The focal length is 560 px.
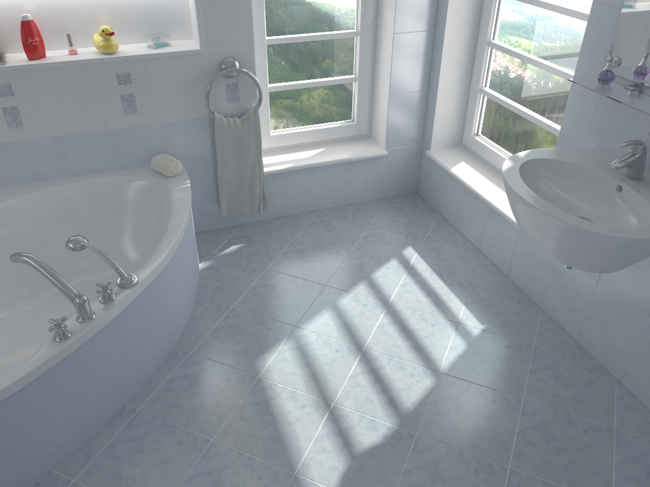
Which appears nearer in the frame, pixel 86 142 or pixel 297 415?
pixel 297 415

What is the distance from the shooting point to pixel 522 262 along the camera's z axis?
2735 mm

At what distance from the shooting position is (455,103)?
3247 mm

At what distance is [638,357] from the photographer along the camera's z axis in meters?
2.17

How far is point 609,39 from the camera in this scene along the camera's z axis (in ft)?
6.64

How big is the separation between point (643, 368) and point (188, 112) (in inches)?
91.2

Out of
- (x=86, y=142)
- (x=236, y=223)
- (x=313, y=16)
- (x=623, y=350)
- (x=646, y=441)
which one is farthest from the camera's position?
(x=236, y=223)

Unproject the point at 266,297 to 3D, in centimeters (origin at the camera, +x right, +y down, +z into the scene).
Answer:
(-28, 26, 272)

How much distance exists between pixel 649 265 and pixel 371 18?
188 cm

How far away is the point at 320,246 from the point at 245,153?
643 mm

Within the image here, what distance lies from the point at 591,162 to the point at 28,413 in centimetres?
210

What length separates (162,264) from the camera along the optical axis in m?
2.21

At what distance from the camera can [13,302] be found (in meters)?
2.60

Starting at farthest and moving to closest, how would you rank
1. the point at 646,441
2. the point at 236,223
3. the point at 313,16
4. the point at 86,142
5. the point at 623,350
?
the point at 236,223 → the point at 313,16 → the point at 86,142 → the point at 623,350 → the point at 646,441

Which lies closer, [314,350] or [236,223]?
[314,350]

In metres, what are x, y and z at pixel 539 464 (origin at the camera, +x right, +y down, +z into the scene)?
(0.75, 0.77, 1.97)

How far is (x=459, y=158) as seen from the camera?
3.26 metres

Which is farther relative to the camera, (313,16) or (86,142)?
(313,16)

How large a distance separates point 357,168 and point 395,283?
855mm

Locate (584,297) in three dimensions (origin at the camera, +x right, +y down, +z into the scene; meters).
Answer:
(1.10, 0.23, 2.39)

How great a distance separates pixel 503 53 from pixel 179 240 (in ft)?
6.18

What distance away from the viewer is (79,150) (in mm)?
2730

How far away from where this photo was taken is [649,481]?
1916 millimetres
